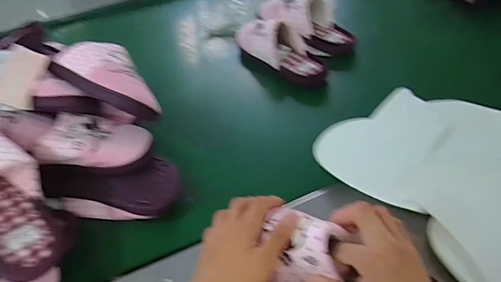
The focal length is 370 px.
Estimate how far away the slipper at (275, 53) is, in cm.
75.3
